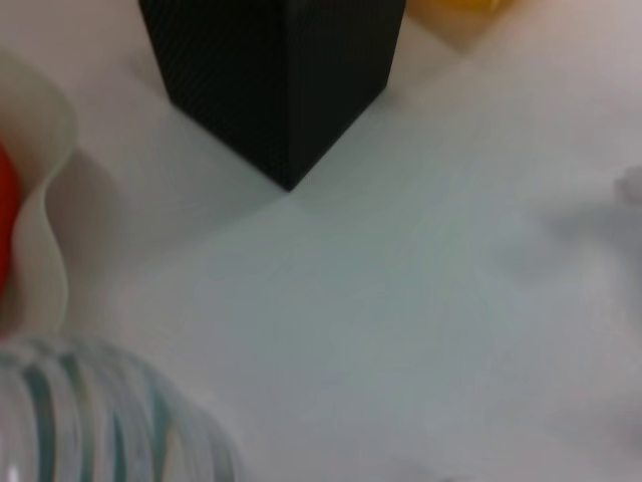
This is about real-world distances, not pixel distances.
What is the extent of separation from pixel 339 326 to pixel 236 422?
0.054 metres

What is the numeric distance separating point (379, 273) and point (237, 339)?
0.212 ft

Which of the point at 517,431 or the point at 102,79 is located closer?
the point at 517,431

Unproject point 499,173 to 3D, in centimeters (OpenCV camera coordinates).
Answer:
(8.2, -3.2, 27.4)

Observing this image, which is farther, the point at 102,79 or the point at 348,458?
the point at 102,79

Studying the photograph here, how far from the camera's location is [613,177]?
27.5cm

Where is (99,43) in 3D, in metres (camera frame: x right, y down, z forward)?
(-0.102, -0.095, 0.294)

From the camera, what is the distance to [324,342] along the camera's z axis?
9.59 inches

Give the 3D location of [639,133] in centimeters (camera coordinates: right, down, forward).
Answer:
(14.9, -5.1, 28.4)

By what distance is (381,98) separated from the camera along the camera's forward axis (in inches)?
11.28

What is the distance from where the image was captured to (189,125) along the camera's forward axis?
0.278 meters

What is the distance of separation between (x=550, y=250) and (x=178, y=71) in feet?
0.551

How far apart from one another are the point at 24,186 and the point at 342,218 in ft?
0.449

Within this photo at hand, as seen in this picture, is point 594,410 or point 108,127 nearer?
point 594,410

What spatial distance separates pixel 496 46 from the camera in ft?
0.983

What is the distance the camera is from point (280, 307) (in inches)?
9.78

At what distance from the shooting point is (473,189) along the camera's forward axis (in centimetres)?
27.0

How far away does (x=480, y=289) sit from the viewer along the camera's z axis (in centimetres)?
25.3

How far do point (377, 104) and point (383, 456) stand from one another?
15.5cm

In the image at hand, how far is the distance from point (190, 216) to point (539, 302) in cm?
15.0

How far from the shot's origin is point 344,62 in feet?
0.726
